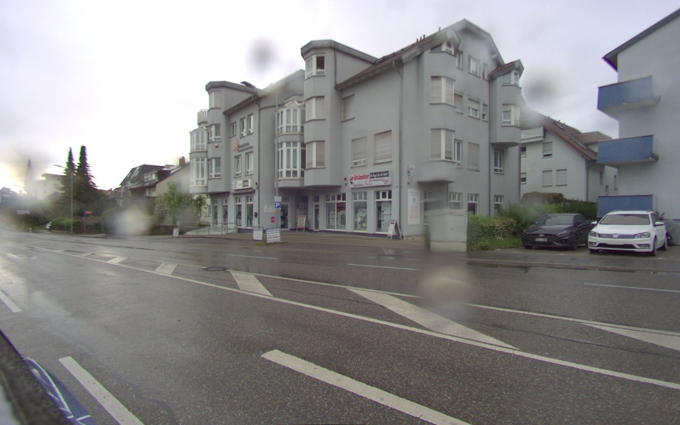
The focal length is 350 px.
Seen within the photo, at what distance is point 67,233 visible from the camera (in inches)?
1938

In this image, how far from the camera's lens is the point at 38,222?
237 feet

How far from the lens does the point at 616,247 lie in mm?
11426

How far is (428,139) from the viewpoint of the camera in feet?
62.9

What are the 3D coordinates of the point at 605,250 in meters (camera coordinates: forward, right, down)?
(11.56, 8.85, 1.24)

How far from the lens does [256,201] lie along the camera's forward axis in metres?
25.8

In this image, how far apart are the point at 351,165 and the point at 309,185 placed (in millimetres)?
3023

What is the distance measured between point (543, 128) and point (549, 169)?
394 cm

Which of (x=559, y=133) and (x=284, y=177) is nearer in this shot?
(x=284, y=177)

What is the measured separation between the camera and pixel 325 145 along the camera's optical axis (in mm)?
22457

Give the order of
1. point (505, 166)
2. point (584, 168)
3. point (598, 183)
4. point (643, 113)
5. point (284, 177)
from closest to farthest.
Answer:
point (643, 113), point (284, 177), point (505, 166), point (584, 168), point (598, 183)

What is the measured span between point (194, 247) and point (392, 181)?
1205 cm

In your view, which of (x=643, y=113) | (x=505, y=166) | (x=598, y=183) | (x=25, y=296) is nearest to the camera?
(x=25, y=296)

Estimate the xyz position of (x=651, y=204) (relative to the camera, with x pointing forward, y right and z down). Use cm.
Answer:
(1592, 1427, -29)

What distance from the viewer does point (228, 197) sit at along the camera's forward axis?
2992 centimetres

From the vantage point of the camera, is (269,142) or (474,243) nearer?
(474,243)

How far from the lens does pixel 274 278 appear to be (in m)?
25.3

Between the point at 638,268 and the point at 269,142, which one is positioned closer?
the point at 638,268

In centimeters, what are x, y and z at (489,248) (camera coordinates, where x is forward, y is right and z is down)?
(1332, 584, 137)

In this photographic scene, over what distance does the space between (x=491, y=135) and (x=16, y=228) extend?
317 feet

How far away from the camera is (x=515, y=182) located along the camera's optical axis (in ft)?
87.5

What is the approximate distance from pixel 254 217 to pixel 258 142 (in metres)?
5.32

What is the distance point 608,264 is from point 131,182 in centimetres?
7798
